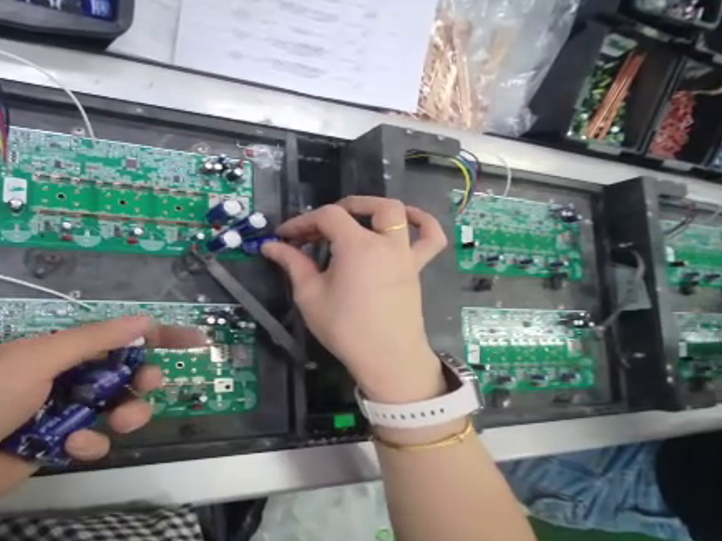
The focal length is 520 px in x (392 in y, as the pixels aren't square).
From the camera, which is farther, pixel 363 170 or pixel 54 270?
pixel 363 170

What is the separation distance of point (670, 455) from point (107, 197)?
1617 mm

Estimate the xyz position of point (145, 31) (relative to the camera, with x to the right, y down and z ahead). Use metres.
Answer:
(-0.157, -0.229, 0.374)

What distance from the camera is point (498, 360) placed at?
18.75 inches

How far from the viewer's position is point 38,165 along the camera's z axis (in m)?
0.28

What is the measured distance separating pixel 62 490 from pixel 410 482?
0.21m

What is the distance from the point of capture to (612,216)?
59.5 cm

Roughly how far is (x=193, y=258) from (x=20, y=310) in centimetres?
11.2

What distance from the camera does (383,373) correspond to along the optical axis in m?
0.28

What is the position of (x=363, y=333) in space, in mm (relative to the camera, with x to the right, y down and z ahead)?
(0, 44, 276)

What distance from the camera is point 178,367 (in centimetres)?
30.3

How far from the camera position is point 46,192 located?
0.28m

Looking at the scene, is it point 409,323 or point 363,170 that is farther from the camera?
point 363,170

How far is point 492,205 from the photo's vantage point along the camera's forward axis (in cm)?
51.4

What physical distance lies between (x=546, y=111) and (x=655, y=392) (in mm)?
365

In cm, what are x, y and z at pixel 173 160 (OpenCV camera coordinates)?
(-12.4, -9.7, 33.4)

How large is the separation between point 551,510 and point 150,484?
674 mm

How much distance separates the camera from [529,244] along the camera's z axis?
0.54 meters

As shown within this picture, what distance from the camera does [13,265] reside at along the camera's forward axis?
25.9 cm

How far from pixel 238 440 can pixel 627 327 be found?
1.360 feet
